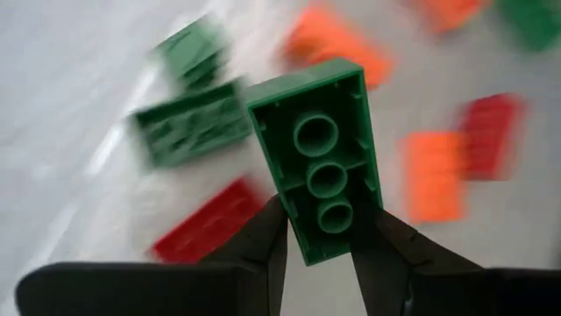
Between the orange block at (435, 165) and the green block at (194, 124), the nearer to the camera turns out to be the green block.
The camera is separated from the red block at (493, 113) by 21 centimetres.
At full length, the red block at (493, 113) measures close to 7 centimetres.
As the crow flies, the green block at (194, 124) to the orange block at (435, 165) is 16 centimetres.
